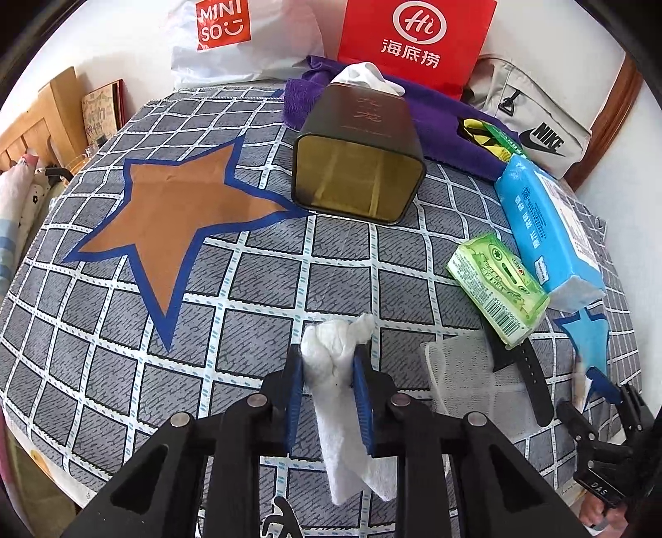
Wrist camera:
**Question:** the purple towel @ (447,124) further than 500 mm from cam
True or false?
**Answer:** False

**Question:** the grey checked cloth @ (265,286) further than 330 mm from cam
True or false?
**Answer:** False

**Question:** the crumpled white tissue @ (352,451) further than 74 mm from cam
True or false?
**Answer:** True

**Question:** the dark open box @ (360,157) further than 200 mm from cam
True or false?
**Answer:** False

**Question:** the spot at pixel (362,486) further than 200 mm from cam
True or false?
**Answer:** False

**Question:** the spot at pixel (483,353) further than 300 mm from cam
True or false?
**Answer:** False

